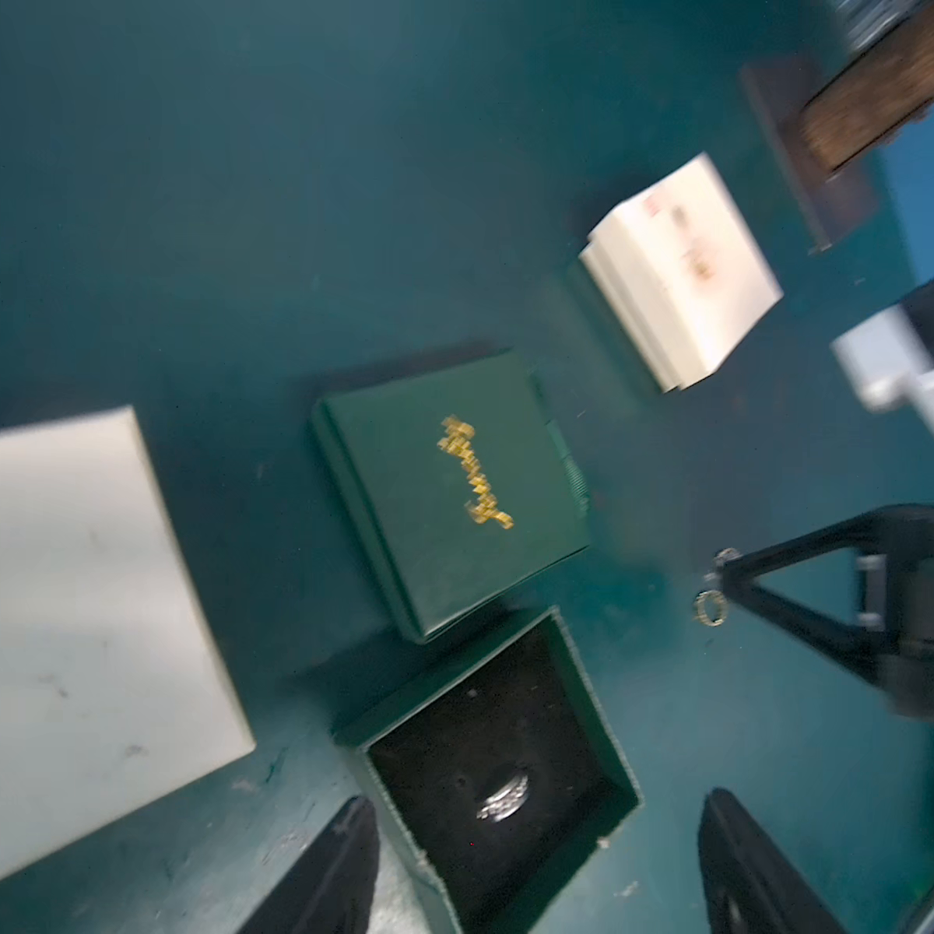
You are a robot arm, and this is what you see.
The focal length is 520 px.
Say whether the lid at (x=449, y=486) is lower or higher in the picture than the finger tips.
higher
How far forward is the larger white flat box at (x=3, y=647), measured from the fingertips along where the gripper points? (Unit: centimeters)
2.2
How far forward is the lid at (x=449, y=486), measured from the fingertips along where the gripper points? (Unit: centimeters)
10.1
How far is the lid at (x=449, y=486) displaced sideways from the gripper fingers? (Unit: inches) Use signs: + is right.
-1.3
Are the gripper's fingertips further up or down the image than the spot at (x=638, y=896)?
up
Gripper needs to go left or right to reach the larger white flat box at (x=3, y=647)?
left
